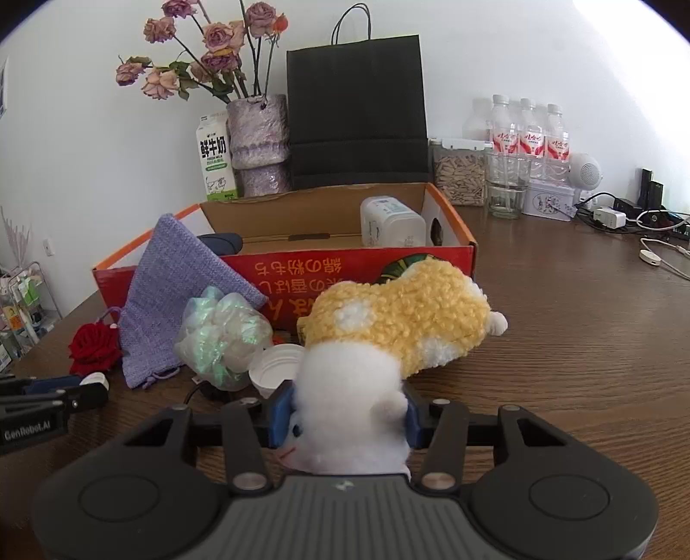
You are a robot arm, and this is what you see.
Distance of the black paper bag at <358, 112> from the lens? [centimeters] Around 49.5 centimeters
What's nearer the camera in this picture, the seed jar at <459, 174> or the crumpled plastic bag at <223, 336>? The crumpled plastic bag
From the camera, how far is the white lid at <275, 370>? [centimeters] Around 19.1 centimeters
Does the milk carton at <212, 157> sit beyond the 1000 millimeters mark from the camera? No
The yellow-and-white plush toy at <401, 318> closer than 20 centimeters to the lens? Yes
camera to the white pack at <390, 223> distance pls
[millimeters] Around 279 millimeters
